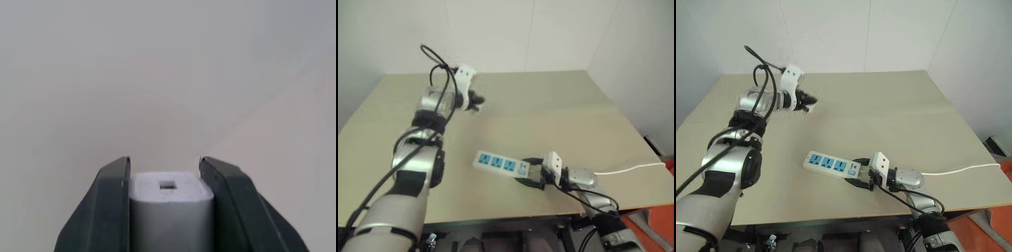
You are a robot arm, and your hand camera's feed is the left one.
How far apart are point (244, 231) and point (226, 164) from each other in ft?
0.09

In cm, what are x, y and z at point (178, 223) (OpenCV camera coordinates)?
(0.3, 2.3, 7.4)

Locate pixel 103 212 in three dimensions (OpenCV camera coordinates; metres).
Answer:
(-0.014, 0.019, 0.066)

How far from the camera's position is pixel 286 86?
0.30 m

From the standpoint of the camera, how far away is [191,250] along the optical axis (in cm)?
7.5

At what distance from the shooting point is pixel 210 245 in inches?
3.03

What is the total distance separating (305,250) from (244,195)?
0.052 feet

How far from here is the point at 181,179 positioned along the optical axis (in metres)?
0.09

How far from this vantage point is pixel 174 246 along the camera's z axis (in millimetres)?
75

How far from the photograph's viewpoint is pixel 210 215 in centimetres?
7.6

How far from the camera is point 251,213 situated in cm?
6.7

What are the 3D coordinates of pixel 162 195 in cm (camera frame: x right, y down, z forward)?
(-0.1, 1.7, 7.7)

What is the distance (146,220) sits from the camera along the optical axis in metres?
0.07

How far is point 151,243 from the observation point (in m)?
0.07
